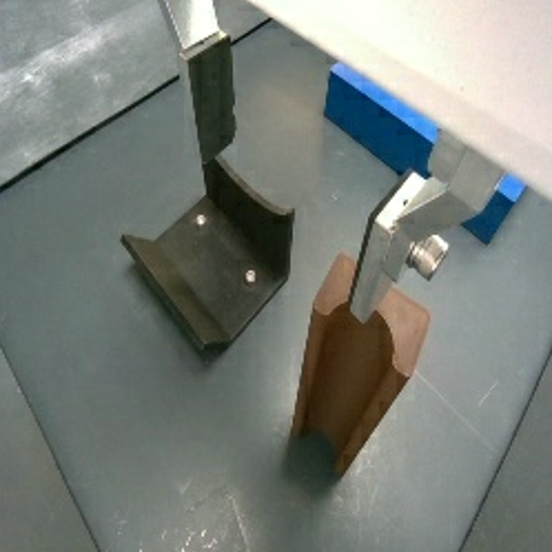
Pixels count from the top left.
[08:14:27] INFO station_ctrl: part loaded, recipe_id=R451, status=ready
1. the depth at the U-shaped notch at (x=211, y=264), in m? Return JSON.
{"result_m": 0.340}
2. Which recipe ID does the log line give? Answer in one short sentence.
The recipe ID is R451.
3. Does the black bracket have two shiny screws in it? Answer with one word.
Yes
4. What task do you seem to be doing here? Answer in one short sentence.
I seem to be picking up or placing a grooved piece with my gripper.
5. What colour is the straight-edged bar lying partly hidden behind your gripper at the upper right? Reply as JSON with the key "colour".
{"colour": "blue"}
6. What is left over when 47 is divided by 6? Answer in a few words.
A remainder of 5
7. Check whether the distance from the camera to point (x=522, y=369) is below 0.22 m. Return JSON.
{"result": false}
